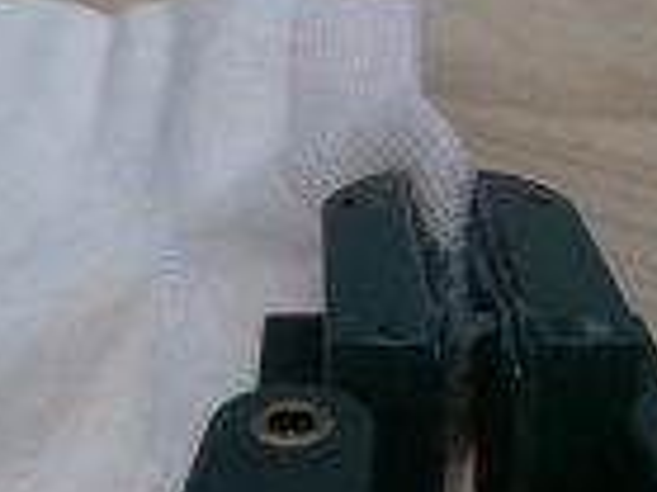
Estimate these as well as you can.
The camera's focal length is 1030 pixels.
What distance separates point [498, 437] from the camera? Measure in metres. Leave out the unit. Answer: 0.084
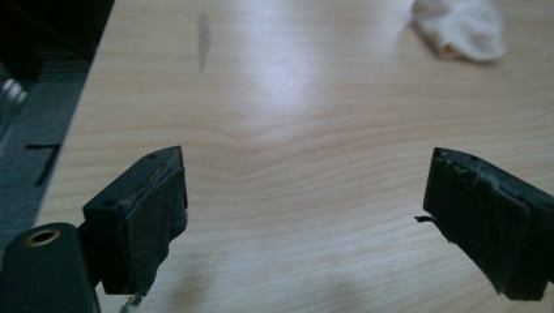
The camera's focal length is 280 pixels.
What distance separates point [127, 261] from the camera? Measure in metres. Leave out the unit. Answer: 0.064
